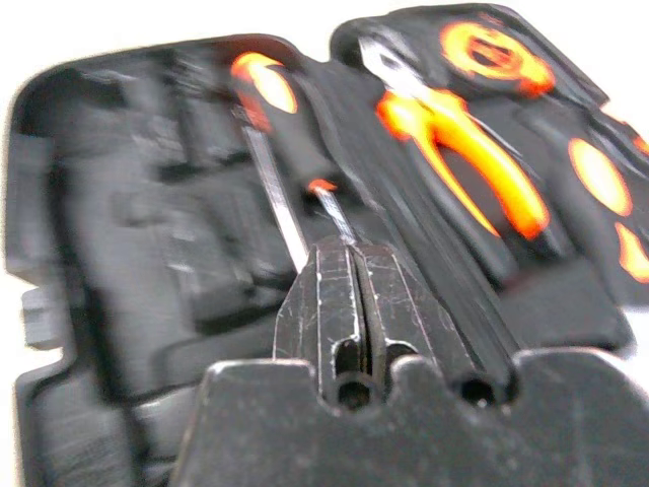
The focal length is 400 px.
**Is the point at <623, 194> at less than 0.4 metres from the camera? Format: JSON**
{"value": true}

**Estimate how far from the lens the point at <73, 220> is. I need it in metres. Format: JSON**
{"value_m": 0.148}

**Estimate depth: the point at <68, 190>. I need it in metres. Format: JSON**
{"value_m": 0.154}

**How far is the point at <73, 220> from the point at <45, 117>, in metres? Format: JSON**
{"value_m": 0.051}

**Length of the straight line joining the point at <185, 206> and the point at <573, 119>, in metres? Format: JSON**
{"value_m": 0.196}

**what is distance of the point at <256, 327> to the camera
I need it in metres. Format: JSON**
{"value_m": 0.140}

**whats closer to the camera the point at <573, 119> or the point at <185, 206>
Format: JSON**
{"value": "point at <185, 206>"}

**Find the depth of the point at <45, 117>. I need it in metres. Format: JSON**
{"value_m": 0.164}

